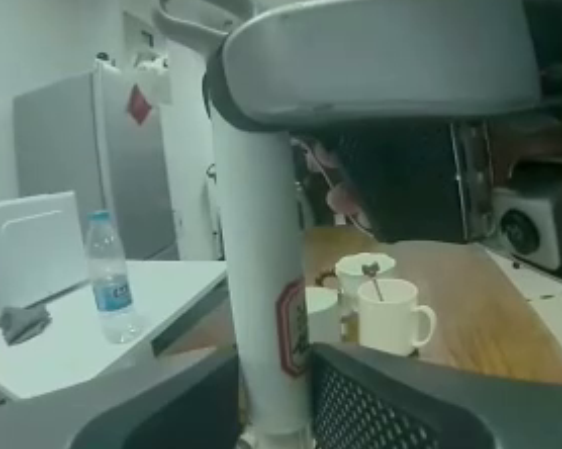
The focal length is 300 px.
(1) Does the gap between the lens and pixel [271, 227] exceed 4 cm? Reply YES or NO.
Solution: YES
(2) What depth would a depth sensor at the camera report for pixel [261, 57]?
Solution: Pixel [261, 57] sits about 6.2 cm away.
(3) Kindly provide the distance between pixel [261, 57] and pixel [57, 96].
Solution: It comes to 145.1 cm.
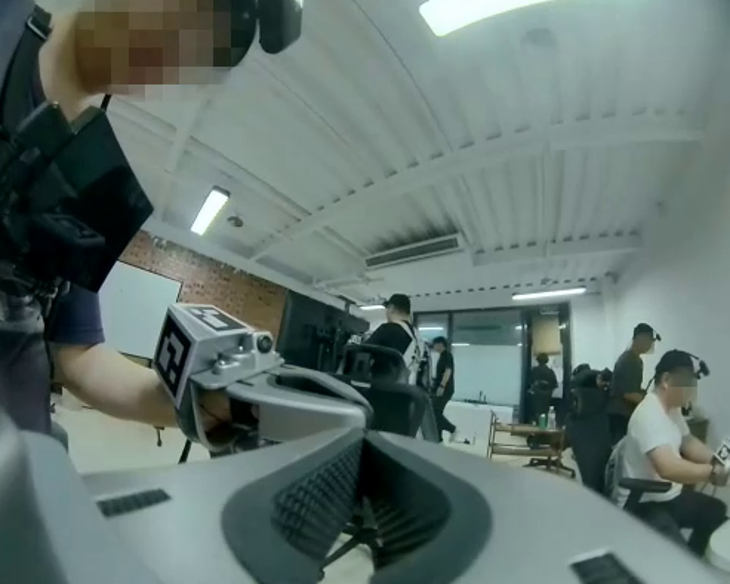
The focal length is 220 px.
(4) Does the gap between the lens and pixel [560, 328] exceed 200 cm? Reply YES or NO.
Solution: YES
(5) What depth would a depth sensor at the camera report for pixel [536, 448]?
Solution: Pixel [536, 448] sits about 162.1 cm away.
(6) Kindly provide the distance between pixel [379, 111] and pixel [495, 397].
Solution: It comes to 482.4 cm.
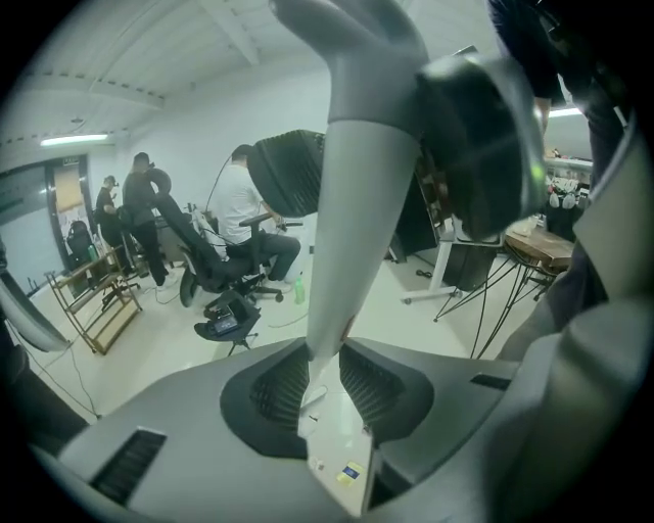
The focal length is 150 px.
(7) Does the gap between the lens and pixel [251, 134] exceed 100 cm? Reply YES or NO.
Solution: YES
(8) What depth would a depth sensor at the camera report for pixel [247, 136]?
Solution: Pixel [247, 136] sits about 154.4 cm away.
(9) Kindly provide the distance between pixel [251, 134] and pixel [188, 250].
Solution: It comes to 169.9 cm.
